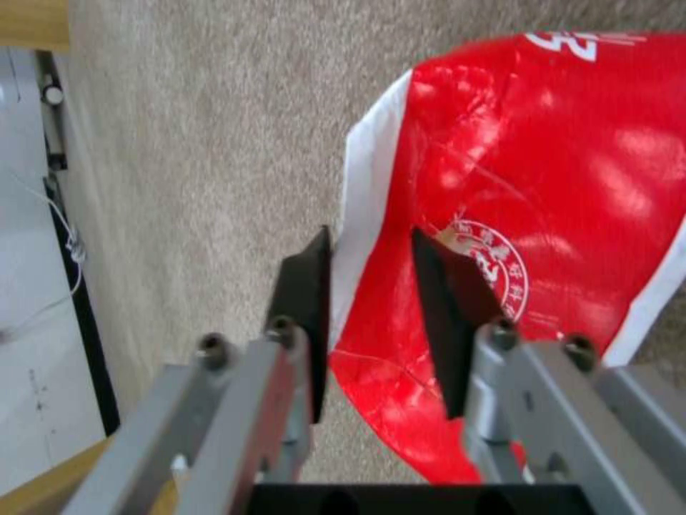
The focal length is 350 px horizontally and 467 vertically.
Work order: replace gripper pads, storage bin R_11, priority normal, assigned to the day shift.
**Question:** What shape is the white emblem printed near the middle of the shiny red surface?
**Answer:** Round, like a circle

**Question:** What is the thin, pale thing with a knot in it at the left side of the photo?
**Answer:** A knotted string or cord

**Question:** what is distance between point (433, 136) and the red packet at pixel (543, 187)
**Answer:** About 0.043 m, straight-line.

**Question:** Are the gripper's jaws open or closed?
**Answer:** The gripper's jaws are open, with a gap between them.

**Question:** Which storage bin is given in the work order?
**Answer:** R_11

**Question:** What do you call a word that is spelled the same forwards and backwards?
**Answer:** A word spelled the same forwards and backwards is called a palindrome.

